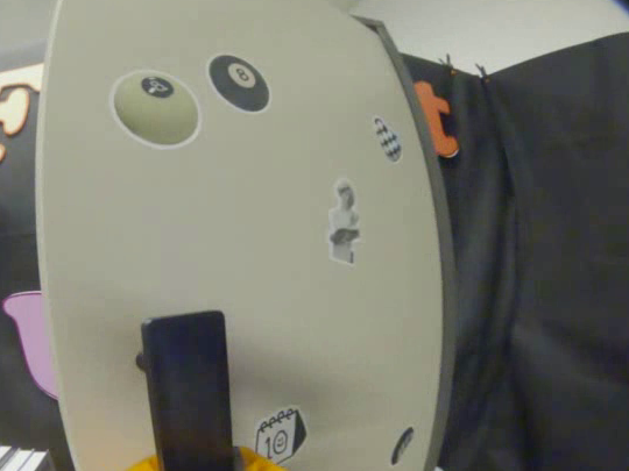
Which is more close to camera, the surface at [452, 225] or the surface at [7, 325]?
surface at [7, 325]
